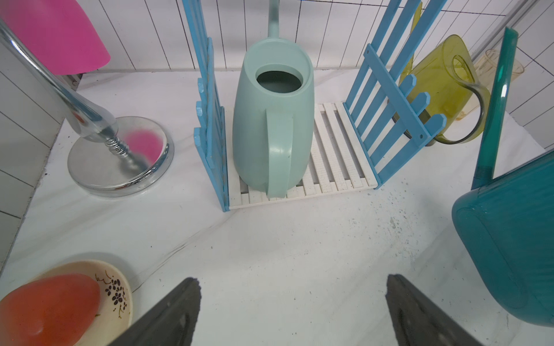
What is the current distance between the fingertips and the small patterned bowl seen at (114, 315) in inches? Reply in plain English.
10.7 inches.
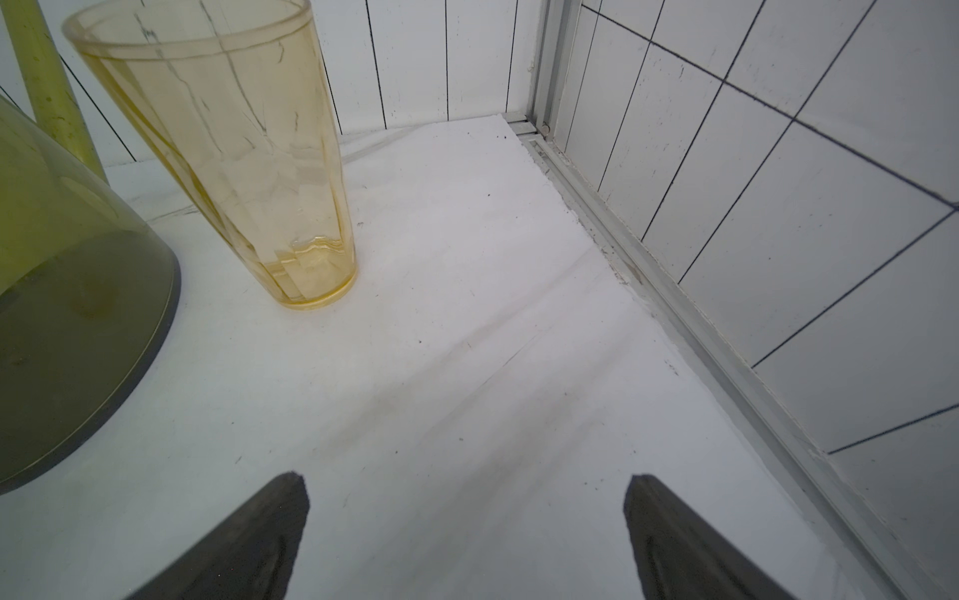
What is the current distance between the fingertips and the translucent yellow cup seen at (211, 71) in inches? Reply in plain English.
6.1 inches.
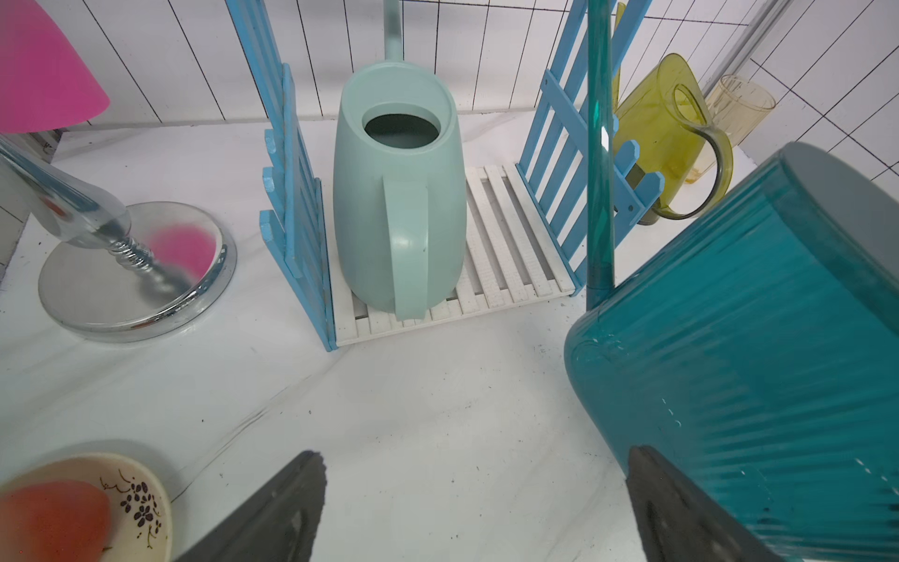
What is the current distance between the fingertips and the small patterned bowl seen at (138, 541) in inches? Reply in plain English.
11.2 inches.
